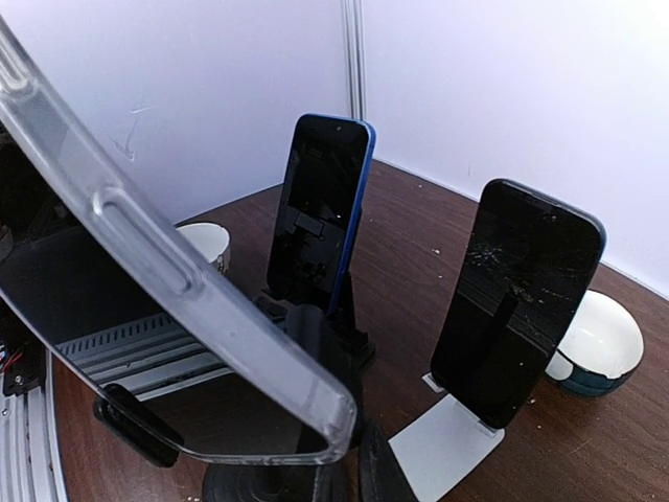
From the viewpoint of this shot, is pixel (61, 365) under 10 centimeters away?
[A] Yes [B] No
B
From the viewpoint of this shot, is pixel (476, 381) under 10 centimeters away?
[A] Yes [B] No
B
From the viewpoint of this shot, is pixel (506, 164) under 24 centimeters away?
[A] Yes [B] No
B
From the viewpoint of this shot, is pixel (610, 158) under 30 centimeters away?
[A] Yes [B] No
B
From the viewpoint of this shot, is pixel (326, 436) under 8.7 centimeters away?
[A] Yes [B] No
A
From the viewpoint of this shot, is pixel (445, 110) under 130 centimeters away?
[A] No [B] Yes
B
